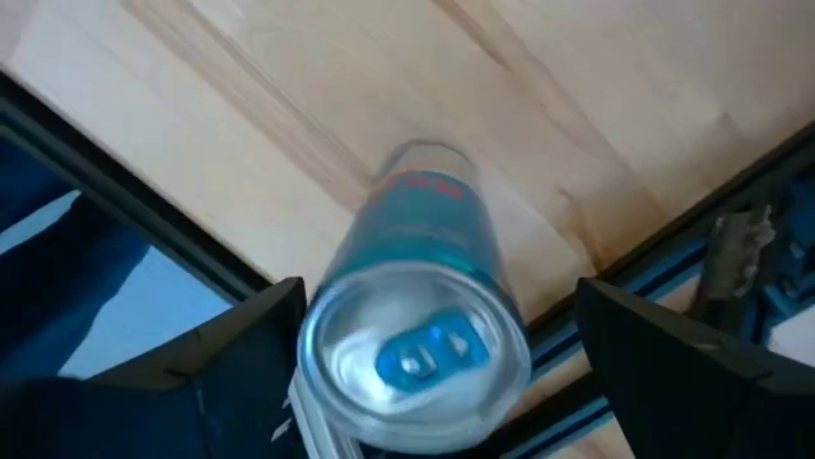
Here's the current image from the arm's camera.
The distance from the camera to the teal can seen at column 420, row 313 comes out to 9 centimeters.
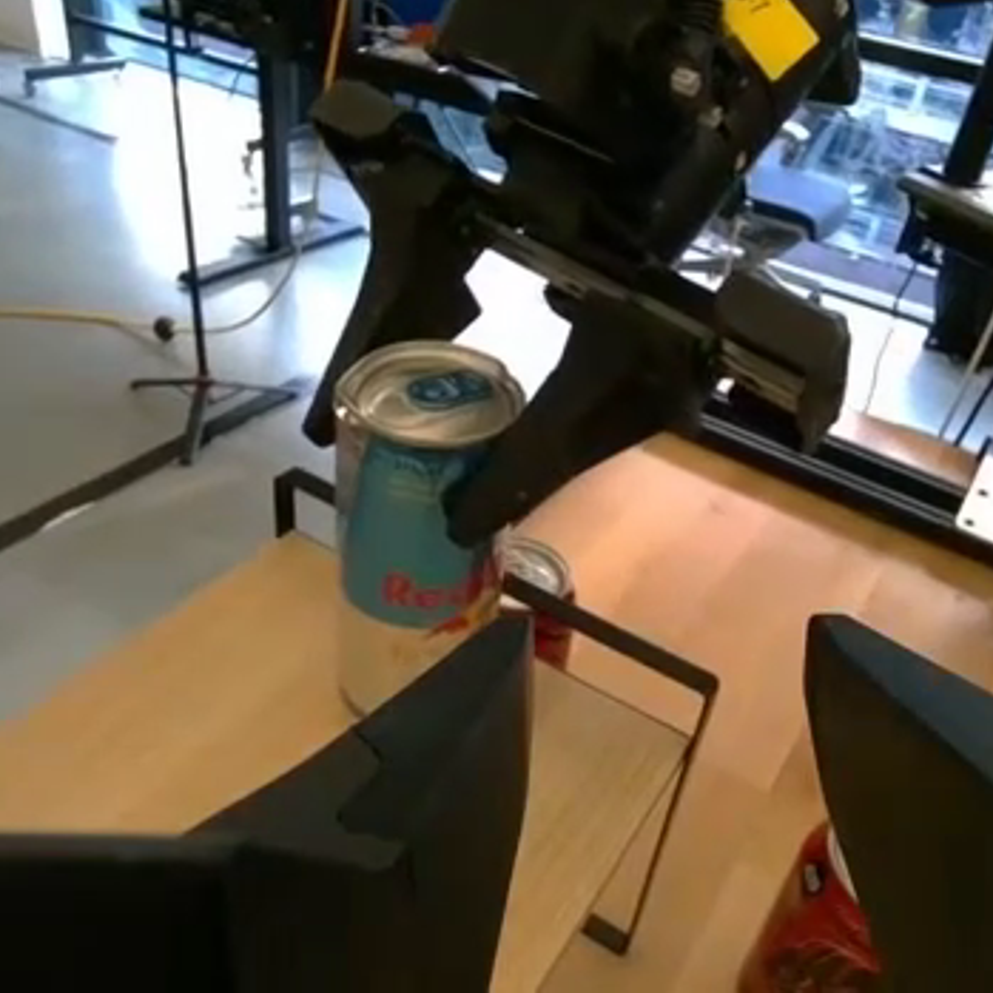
The distance from the camera to the silver-and-blue can seen at column 411, row 524 comes out to 26 centimeters.
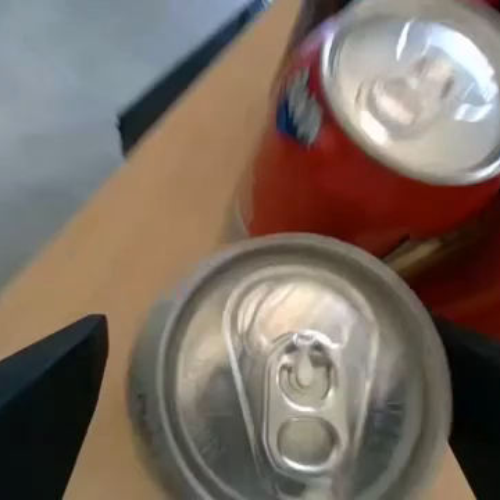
The distance from the camera to the red can seen at column 397, row 132 comes out to 10 centimeters.
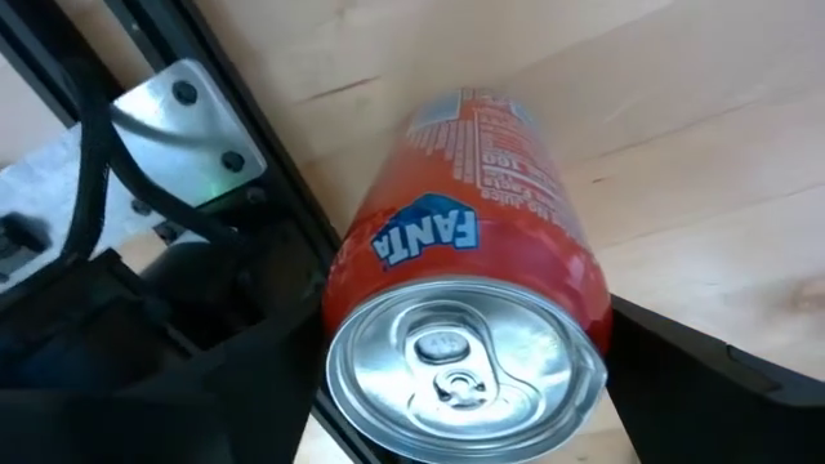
The distance from the camera to the red Fanta can seen at column 464, row 259 comes out to 8 centimeters.
